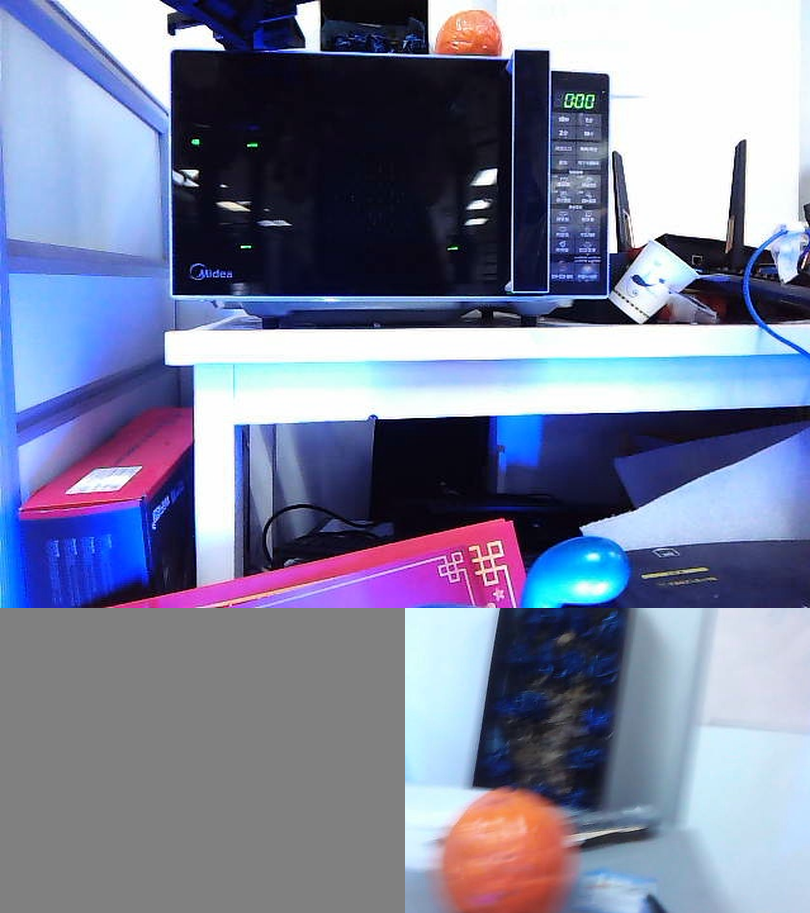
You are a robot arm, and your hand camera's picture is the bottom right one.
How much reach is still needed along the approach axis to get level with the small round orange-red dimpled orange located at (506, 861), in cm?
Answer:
8.9
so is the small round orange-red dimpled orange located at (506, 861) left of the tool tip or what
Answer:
yes
